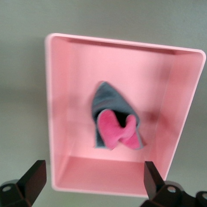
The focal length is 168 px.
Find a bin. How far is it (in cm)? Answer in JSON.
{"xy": [57, 108], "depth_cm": 32.0}
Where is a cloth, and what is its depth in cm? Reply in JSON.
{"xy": [115, 125], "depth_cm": 33.0}
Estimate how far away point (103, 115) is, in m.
0.340
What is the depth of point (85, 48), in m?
0.343
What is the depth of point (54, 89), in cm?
29.2
